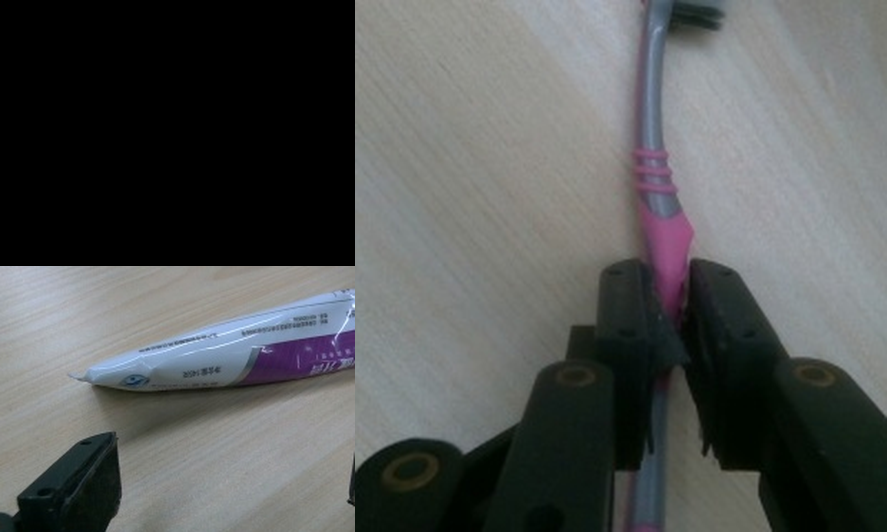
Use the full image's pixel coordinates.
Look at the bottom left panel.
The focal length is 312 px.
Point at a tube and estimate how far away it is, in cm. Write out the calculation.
Position in the image: (288, 339)
Edges: (271, 309), (288, 380)
Size in pixels = √((288 − 271)² + (380 − 309)²) = 73 px
Real size ≈ 3.4 cm
Depth = focal length × real size / size in pixels = 312 × 3.4 / 73 = 14.5 cm
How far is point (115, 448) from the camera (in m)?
0.093
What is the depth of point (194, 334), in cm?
13.6
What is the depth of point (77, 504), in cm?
6.8
